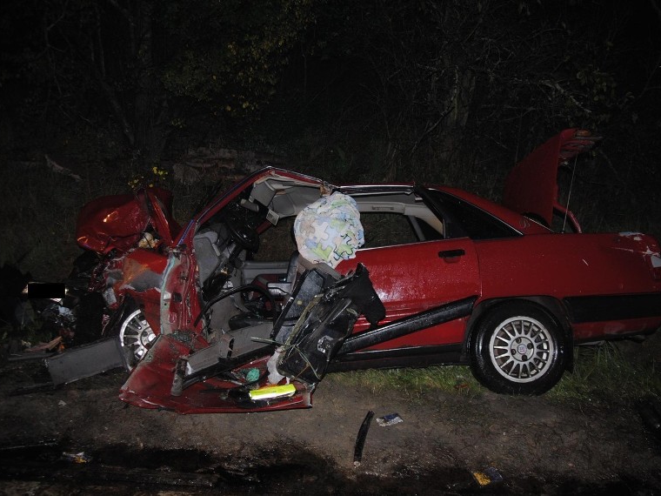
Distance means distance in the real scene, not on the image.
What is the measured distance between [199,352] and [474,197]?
8.47 feet

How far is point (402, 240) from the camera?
7061mm

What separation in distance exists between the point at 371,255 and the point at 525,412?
173cm

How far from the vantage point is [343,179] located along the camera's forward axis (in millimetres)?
8865

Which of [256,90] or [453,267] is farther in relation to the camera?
[256,90]

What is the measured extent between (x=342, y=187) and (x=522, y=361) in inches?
81.5

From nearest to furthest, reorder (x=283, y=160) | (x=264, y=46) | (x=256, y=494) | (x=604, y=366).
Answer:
(x=256, y=494), (x=604, y=366), (x=264, y=46), (x=283, y=160)

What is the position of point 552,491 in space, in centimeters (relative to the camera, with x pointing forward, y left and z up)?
(298, -138, -151)

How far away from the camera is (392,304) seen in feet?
12.4

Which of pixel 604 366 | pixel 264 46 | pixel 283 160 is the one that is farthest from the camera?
pixel 283 160

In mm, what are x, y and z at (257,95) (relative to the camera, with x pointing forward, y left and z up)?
(8470, 1269, 2670)

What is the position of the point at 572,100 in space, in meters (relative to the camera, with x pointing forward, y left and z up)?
(6.55, -3.30, 2.01)

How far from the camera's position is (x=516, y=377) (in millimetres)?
3862

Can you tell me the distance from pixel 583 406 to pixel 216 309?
3175mm

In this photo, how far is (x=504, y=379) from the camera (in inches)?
151

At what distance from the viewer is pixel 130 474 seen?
119 inches

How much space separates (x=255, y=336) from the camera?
3.79m

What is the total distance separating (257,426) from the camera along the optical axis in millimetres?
3572

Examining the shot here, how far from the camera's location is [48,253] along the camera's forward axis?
619 centimetres

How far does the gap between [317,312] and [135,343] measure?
190 cm

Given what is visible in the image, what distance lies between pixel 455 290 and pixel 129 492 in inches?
102

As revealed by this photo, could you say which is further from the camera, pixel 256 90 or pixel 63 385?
pixel 256 90
